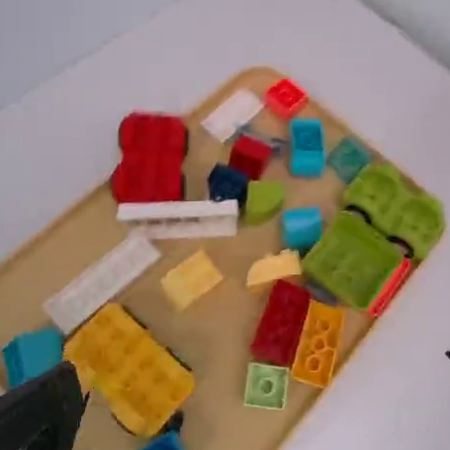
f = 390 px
Q: Suppose you stand behind the camera facing the same way. Which shoulder, left or right, is the turquoise block at (32, 356) farther from?
A: Right
Q: When the gripper slides sideways to push the turquoise block at (32, 356), which side of the gripper trails, right or left, from the camera's view?
A: Right
